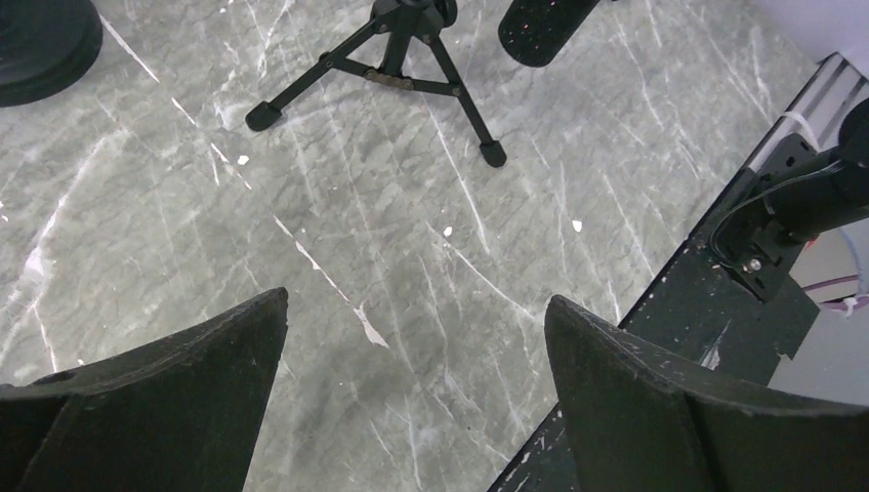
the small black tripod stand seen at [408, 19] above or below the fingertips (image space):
above
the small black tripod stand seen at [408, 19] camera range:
10 in
